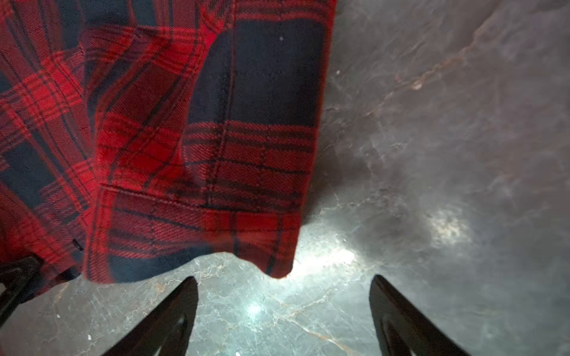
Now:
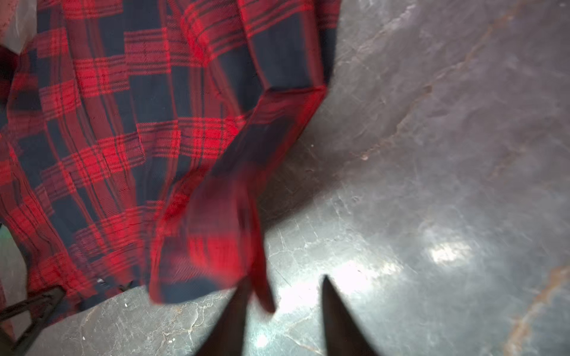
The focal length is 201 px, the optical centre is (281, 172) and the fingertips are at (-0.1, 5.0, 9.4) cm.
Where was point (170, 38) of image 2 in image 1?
out of view
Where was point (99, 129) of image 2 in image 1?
[40, 45]
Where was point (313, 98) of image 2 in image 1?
out of view
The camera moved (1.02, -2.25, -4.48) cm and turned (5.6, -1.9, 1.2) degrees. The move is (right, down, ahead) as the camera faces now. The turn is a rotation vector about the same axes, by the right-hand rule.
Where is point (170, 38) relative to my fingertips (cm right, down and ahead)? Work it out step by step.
Match in image 1: out of view, so can't triangulate
Depth ≈ 18.6 cm
Right of the camera ≈ -10.3 cm
Down from the camera ≈ -11.7 cm
Offset = (right, down, depth) − fingertips = (-10.3, -11.7, 18.6) − (-0.1, 5.0, 9.4) = (-10.2, -16.7, 9.2) cm
Between the fingers? no
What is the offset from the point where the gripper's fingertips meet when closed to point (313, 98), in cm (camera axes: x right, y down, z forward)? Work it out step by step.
Match in image 1: out of view, so can't triangulate
Depth ≈ 14.6 cm
Right of the camera ≈ 2.4 cm
Down from the camera ≈ -5.1 cm
Offset = (right, down, depth) − fingertips = (2.4, -5.1, 14.6) − (-0.1, 5.0, 9.4) = (2.5, -10.1, 5.2) cm
Between the fingers? no
